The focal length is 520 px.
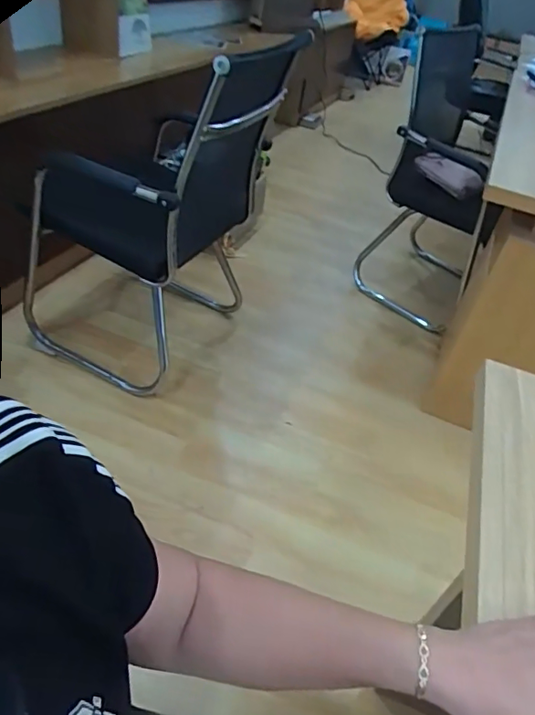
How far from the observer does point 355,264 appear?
7.220ft

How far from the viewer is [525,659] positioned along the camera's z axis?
1.193 ft

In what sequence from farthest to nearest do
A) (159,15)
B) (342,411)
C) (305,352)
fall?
(159,15) > (305,352) > (342,411)

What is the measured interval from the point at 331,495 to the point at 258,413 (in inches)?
13.03

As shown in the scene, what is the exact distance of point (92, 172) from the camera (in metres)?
1.138

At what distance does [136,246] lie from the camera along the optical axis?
1.202 m

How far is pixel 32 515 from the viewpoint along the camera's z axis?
0.799 ft

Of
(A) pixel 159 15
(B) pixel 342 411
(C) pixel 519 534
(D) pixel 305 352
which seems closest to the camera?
(C) pixel 519 534

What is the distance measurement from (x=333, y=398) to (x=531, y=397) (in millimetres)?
1033

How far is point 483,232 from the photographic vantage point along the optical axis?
1.702 m

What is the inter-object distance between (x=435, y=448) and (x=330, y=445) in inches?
12.86

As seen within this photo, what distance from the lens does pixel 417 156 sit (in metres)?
1.890

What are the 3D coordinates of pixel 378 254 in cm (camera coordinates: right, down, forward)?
(47.4, -43.9, 222.6)

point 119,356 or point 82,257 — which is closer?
point 119,356

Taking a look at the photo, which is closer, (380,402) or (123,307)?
(380,402)

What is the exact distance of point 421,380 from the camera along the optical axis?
67.71 inches

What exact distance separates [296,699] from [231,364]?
37.72 inches

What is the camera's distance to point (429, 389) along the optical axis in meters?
1.682

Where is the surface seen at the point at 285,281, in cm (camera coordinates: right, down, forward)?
(7.4, -31.6, 216.2)

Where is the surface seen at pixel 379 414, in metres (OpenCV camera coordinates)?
(0.353, 0.180, 1.646)

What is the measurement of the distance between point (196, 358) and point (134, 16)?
1.293 metres

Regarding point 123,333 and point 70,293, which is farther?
point 70,293

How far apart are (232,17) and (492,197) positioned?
175.3 cm
